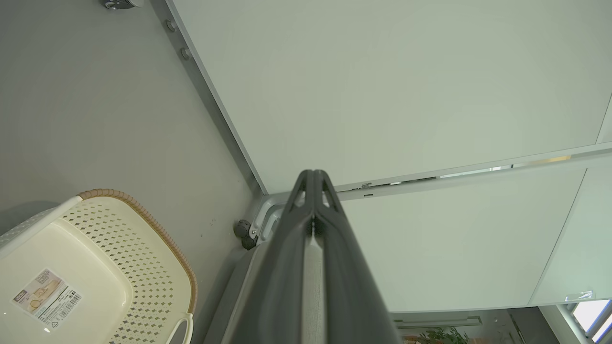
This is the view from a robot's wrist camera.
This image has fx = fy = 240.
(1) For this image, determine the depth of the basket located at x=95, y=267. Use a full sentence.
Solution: As far as I can tell, the basket located at x=95, y=267 is 41.5 centimetres from the camera.
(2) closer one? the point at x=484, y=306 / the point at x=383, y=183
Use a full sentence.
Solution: Between the point at x=484, y=306 and the point at x=383, y=183, the one more in the foreground is the point at x=383, y=183.
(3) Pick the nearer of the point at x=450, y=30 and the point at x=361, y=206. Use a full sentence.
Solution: For the point at x=450, y=30 versus the point at x=361, y=206, closer to the camera is the point at x=450, y=30.
